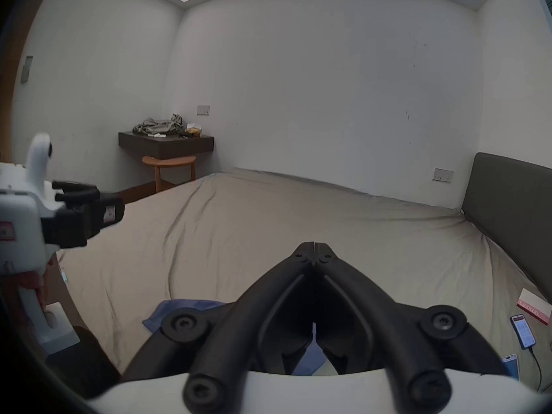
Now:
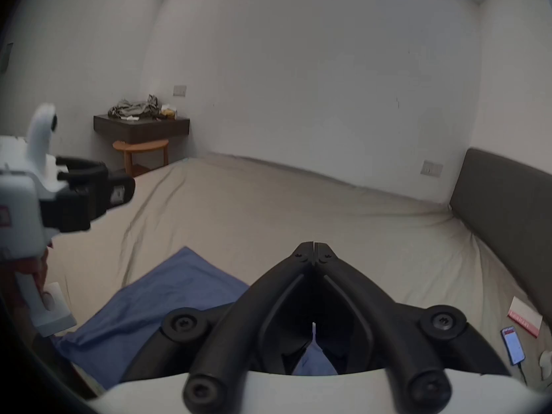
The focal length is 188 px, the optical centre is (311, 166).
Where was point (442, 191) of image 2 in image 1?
[454, 196]
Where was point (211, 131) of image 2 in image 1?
[235, 148]
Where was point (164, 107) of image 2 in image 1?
[189, 125]
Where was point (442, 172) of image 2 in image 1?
[453, 178]
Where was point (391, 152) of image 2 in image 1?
[404, 162]
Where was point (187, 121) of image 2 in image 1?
[211, 139]
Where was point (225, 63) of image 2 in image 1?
[246, 85]
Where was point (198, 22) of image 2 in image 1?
[217, 46]
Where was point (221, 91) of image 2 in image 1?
[243, 111]
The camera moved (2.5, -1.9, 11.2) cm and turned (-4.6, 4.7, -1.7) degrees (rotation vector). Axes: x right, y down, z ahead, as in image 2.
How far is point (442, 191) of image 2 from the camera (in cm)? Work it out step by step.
In image 1: (454, 196)
Lens distortion: too large to triangulate
Estimated depth: about 124.9 cm
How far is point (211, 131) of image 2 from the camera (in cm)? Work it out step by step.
In image 1: (235, 148)
Lens distortion: too large to triangulate
Estimated depth: about 142.1 cm
